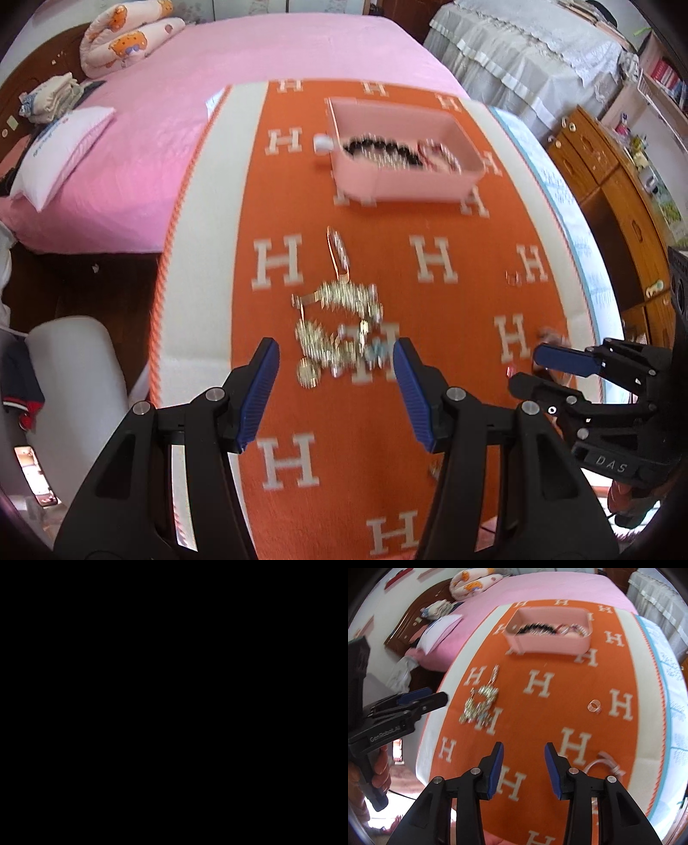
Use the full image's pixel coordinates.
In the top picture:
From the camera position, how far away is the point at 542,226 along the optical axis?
0.970ft

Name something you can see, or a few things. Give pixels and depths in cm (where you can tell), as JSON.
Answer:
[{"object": "pink tray", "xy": [370, 181], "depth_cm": 24.7}, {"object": "orange blanket", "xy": [452, 302], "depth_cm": 23.3}, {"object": "loose looped strand", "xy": [338, 255]}, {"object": "dark beaded string", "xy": [383, 151]}]

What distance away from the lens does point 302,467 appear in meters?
0.163

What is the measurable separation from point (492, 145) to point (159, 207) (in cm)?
68.1

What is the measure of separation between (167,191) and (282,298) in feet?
1.451

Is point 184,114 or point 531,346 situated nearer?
point 531,346

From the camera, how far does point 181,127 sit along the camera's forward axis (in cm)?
49.5

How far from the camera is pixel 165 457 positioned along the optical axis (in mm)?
56

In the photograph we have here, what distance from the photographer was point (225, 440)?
61mm

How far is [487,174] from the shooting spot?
0.322 metres

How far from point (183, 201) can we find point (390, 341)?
0.258 meters

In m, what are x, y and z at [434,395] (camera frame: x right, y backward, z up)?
(0.031, -0.076, -0.040)

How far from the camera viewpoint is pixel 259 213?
0.831ft

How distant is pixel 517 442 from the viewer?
0.051m

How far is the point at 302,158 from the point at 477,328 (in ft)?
0.869

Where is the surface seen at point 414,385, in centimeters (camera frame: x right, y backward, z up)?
(2.7, -8.3, -4.0)

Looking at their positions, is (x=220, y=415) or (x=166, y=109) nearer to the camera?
(x=220, y=415)

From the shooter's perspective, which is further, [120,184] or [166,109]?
[166,109]
